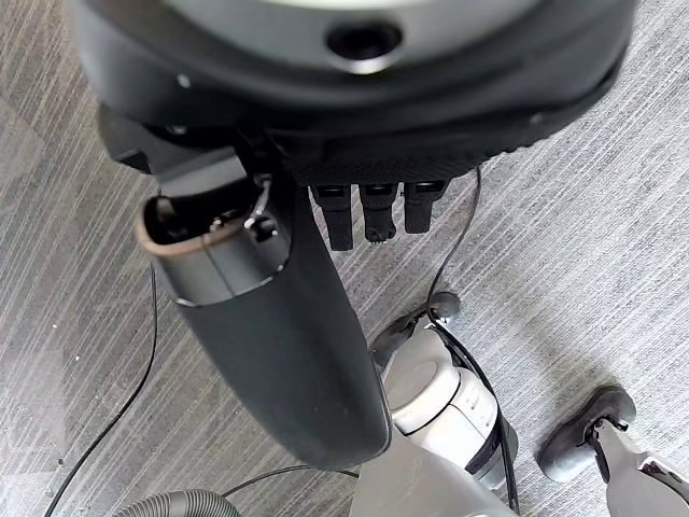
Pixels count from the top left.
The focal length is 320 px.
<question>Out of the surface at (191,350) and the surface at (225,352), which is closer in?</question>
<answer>The surface at (225,352) is closest.</answer>
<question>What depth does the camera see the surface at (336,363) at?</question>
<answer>Around 8.5 centimeters.</answer>
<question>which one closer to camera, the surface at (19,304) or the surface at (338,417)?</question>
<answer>Closer: the surface at (338,417)</answer>
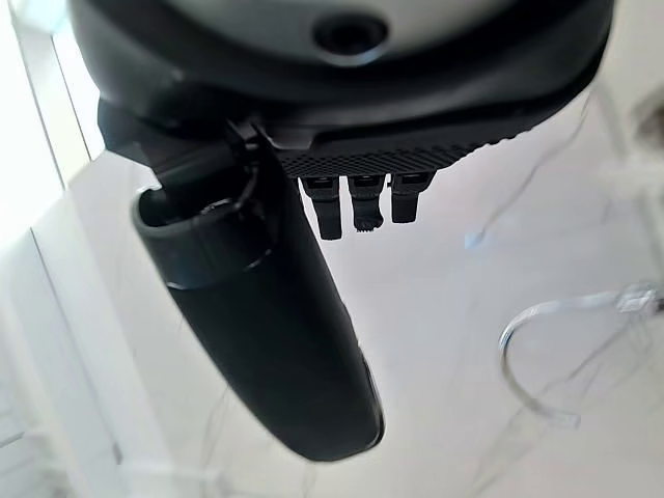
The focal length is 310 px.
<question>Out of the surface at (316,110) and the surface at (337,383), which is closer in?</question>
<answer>The surface at (316,110) is closest.</answer>
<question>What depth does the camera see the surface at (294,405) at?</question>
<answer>Around 8.4 centimeters.</answer>
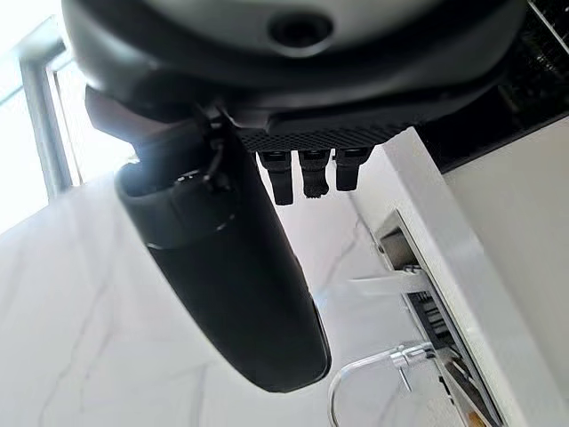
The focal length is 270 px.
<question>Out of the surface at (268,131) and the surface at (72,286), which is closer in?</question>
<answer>The surface at (268,131) is closest.</answer>
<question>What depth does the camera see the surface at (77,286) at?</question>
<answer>Around 81.9 centimeters.</answer>
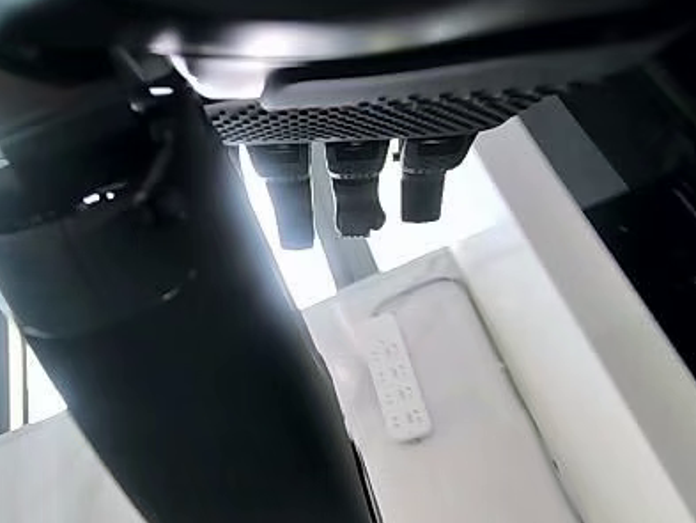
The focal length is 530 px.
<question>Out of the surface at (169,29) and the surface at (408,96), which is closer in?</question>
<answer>The surface at (169,29) is closest.</answer>
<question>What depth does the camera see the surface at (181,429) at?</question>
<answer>Around 6.9 centimeters.</answer>
